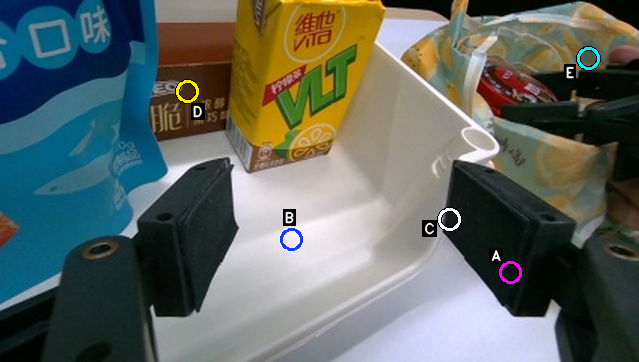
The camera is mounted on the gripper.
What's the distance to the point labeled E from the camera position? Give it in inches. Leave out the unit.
11.4
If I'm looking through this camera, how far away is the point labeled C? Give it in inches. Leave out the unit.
4.2
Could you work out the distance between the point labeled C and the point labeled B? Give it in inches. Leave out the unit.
3.9
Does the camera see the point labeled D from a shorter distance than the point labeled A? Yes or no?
No.
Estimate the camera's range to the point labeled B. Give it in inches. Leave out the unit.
7.3
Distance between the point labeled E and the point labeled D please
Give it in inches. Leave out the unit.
13.3
